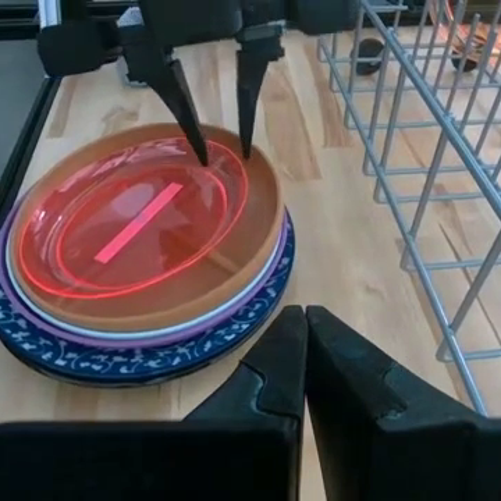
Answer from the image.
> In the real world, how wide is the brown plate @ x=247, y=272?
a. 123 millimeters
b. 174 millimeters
b
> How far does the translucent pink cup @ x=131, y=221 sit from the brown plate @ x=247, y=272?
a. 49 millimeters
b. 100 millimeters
b
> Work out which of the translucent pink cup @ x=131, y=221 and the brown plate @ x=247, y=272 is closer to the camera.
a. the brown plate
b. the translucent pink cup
a
